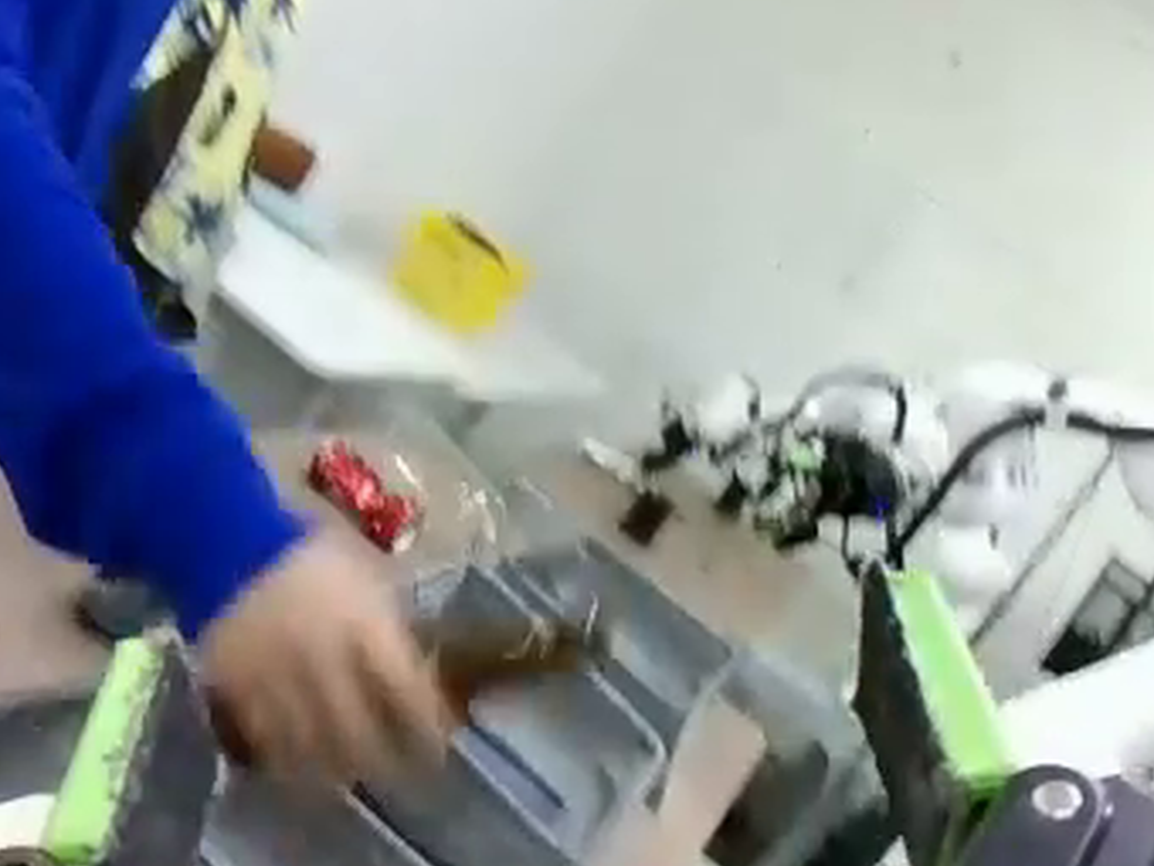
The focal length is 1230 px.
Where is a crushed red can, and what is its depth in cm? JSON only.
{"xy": [388, 514], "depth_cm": 117.6}
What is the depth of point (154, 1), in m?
0.851
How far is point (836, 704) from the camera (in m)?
2.120
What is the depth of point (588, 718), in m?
0.931
